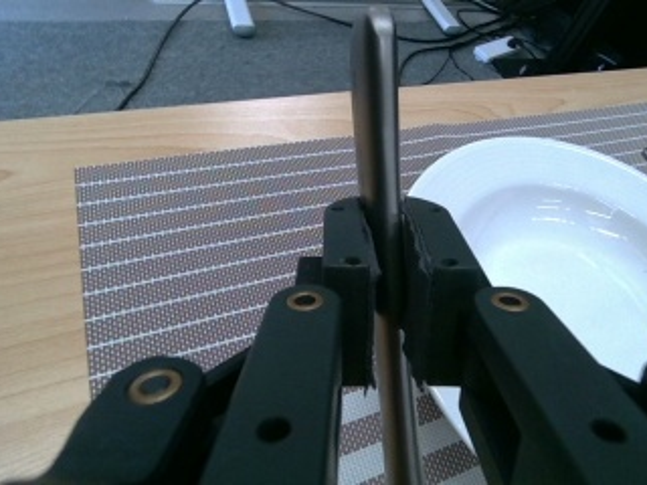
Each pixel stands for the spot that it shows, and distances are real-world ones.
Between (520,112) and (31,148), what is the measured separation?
12.71 inches

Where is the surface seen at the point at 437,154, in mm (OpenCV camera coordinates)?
(76, -58, 285)

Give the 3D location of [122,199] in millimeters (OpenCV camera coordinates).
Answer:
(-102, -22, 230)

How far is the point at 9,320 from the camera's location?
189mm

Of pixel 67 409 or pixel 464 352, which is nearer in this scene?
pixel 464 352

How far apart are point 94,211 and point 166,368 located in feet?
0.611

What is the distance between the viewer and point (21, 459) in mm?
163

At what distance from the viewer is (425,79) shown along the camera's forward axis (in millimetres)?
1435

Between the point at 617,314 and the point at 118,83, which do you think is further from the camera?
the point at 118,83

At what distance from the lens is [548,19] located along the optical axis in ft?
5.122

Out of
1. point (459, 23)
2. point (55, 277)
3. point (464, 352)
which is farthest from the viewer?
point (459, 23)

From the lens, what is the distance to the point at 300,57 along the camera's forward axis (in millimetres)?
1396

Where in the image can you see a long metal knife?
[377,152]

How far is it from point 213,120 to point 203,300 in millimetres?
122

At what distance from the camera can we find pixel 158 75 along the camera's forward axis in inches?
49.17

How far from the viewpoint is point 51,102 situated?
1137 mm

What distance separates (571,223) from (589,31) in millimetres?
1369

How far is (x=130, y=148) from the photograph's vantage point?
250mm
